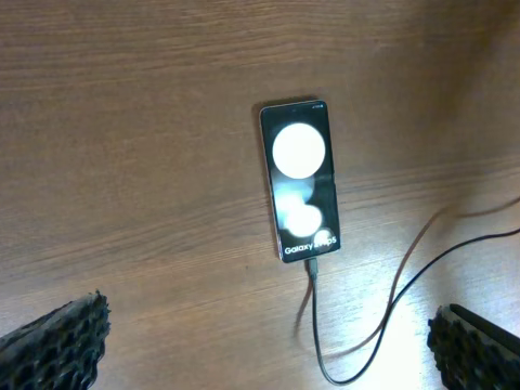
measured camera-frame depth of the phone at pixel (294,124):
35 centimeters
